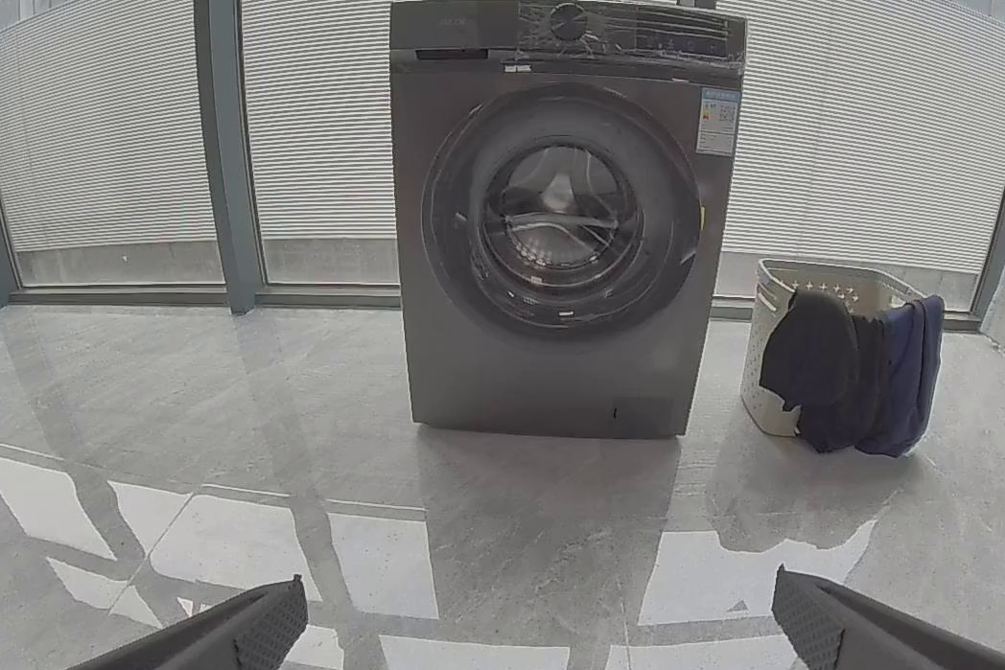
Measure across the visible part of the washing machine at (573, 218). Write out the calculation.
True size ≈ 57.4 cm
Opposite edges: (397, 211), (723, 224)
Size in the image = sqrt((723 - 397)^2 + (224 - 211)^2) = 326 px
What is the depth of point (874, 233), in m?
1.60
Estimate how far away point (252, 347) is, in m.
1.39
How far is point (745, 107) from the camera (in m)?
1.44
